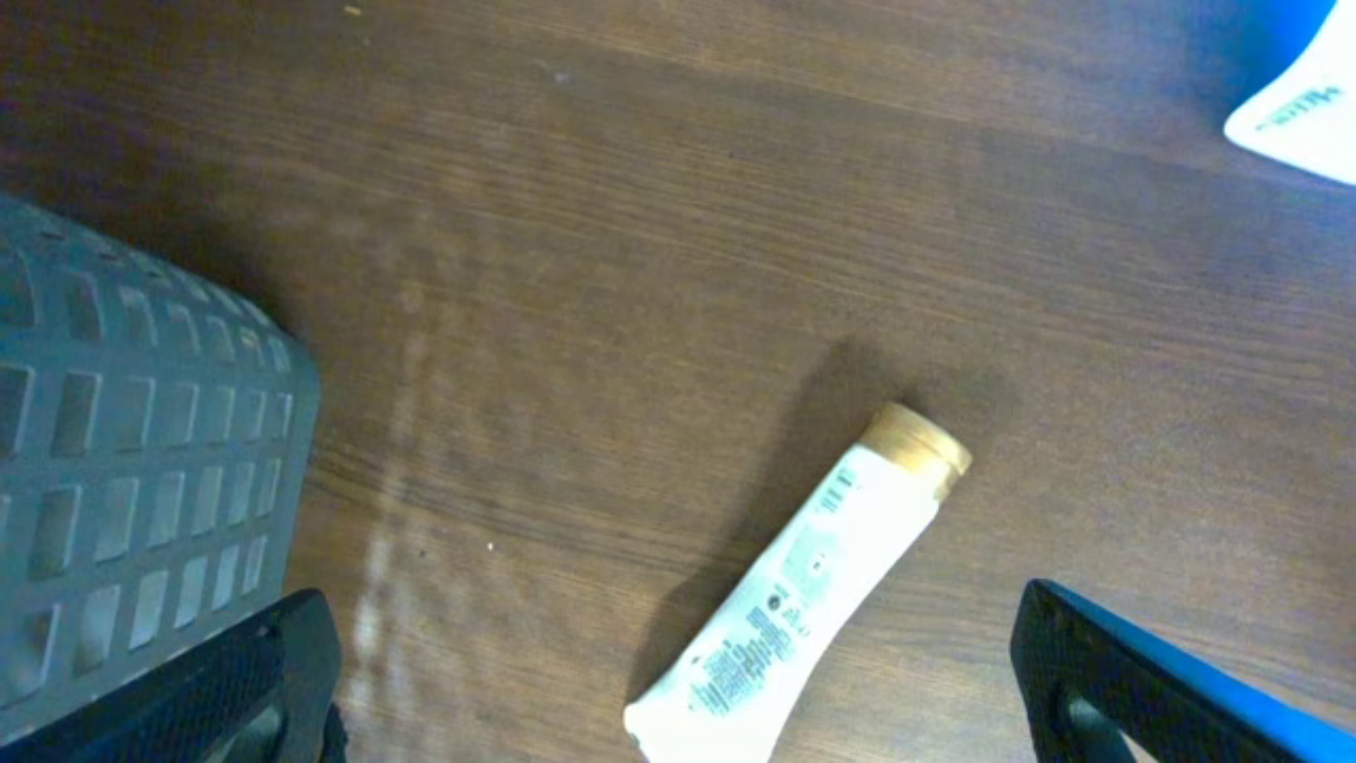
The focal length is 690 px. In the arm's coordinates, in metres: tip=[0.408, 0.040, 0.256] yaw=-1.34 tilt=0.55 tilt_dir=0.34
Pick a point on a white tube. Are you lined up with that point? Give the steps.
White tube: at (708, 717)
Going straight down, the gripper lands at: (707, 495)
Offset right in the image ≈ 0.003 m
Offset up in the image ≈ -0.098 m
Image right, in the arm's axes = (cos(yaw), sin(yaw)) = (cos(-1.34), sin(-1.34)) = (0.229, -0.973)
Image up, in the arm's axes = (-sin(yaw), cos(yaw)) = (0.973, 0.229)
Move = offset right * image right + offset up * image up = 0.003 * (0.229, -0.973) + (-0.098) * (0.973, 0.229) = (-0.095, -0.025) m
New position = tip + move = (0.408, 0.040) + (-0.095, -0.025) = (0.313, 0.015) m
Distance to move = sqrt((-0.095)^2 + (-0.025)^2) = 0.098 m
Lined up (within 0.02 m)? 0.098 >= 0.02, so no
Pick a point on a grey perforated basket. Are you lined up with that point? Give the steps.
Grey perforated basket: at (157, 382)
Going straight down, the gripper lands at: (707, 495)
Offset right in the image ≈ -0.187 m
Offset up in the image ≈ 0.044 m
Image right, in the arm's axes = (cos(yaw), sin(yaw)) = (cos(-1.34), sin(-1.34)) = (0.229, -0.973)
Image up, in the arm's axes = (-sin(yaw), cos(yaw)) = (0.973, 0.229)
Move = offset right * image right + offset up * image up = -0.187 * (0.229, -0.973) + 0.044 * (0.973, 0.229) = (0.000, 0.192) m
New position = tip + move = (0.408, 0.040) + (0.000, 0.192) = (0.408, 0.232) m
Distance to move = sqrt(0.000^2 + 0.192^2) = 0.192 m
Lined up (within 0.02 m)? 0.192 >= 0.02, so no
